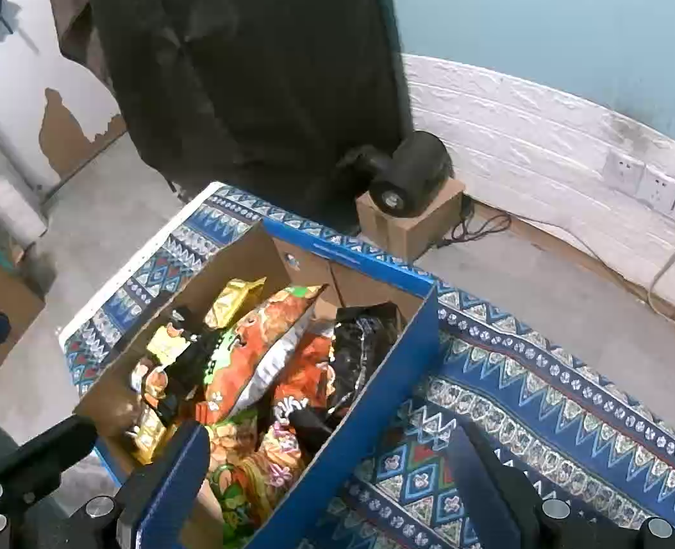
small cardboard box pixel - column 418, row 231
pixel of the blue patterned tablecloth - column 539, row 426
